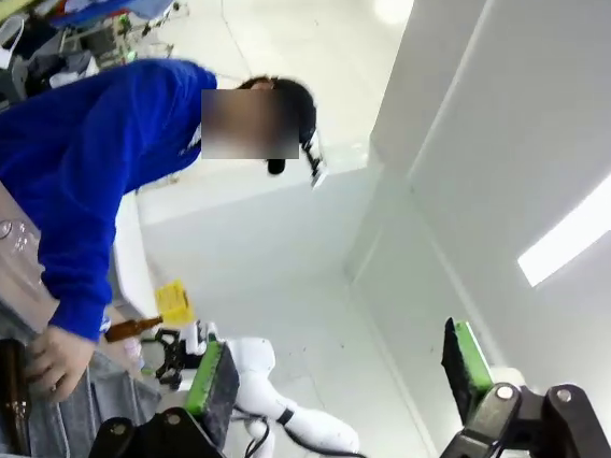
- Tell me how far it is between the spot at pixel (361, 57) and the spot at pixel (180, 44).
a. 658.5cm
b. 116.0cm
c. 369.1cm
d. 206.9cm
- d
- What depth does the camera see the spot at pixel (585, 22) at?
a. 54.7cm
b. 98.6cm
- b
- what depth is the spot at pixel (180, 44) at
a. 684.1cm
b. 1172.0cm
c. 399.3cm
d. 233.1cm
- c
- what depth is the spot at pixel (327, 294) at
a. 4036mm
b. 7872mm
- a
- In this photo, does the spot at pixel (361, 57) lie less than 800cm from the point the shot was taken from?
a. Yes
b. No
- a
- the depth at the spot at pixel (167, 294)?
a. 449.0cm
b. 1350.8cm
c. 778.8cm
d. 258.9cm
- d
